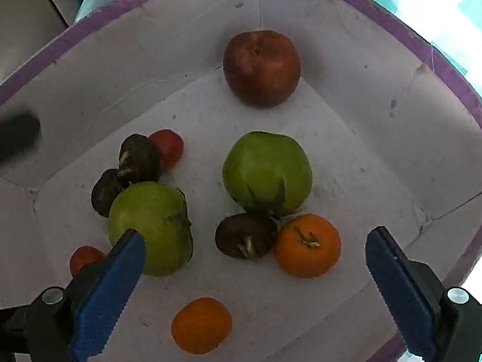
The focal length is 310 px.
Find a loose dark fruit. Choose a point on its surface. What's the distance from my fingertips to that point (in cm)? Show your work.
Where the fingertips would meet: pixel (259, 238), depth ≈ 12.9 cm
Loose dark fruit: pixel (246, 235), depth ≈ 19.0 cm
Ahead = object depth − fingertip depth = 19.0 − 12.9 = 6.1 cm
Right of the fingertips ≈ -0.8 cm
Down from the fingertips ≈ 1.6 cm
Distance = √(ahead² + right² + down²) = √(6.1² + (-0.8)² + 1.6²) = 6.4 cm
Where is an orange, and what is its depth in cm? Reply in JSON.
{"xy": [307, 245], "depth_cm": 18.4}
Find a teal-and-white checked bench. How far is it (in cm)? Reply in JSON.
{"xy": [480, 3], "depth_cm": 25.3}
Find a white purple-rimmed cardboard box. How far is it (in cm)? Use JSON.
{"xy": [445, 68], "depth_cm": 15.0}
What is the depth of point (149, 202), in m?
0.183
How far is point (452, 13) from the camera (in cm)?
27.6
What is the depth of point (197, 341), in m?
0.163
